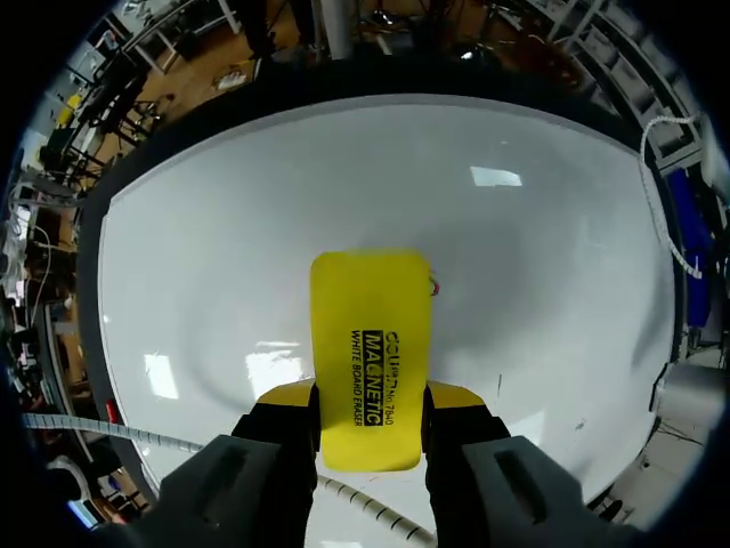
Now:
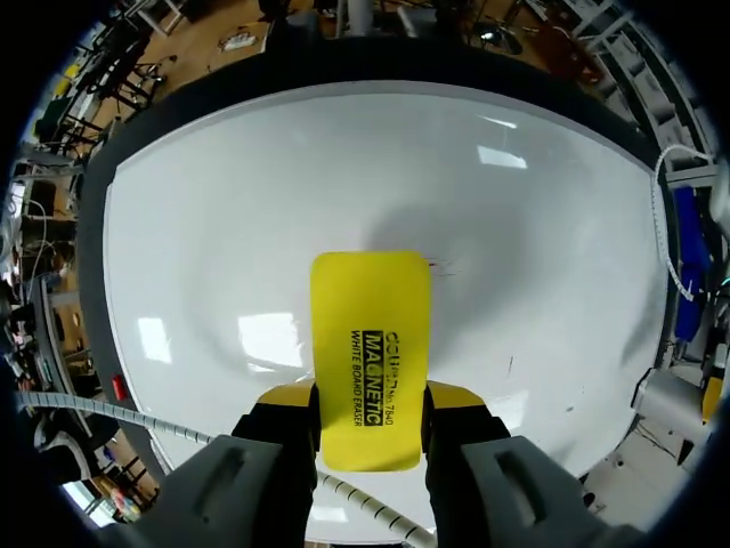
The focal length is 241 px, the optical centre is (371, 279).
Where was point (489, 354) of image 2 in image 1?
[494, 374]
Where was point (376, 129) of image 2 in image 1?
[363, 145]
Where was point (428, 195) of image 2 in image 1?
[418, 208]
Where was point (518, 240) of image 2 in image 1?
[518, 249]
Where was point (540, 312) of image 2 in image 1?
[547, 325]
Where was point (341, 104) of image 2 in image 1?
[329, 123]
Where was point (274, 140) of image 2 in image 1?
[265, 162]
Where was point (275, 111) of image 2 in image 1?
[266, 133]
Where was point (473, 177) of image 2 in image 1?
[465, 186]
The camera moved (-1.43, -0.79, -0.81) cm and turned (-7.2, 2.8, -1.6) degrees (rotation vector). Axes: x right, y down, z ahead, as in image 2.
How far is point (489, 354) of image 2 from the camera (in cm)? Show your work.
Same point in image 1: (494, 374)
Lens distortion: too large to triangulate
Depth by eye ≈ 17.1 cm
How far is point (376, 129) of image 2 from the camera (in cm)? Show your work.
Same point in image 1: (363, 145)
Lens distortion: too large to triangulate
Depth by eye ≈ 15.4 cm
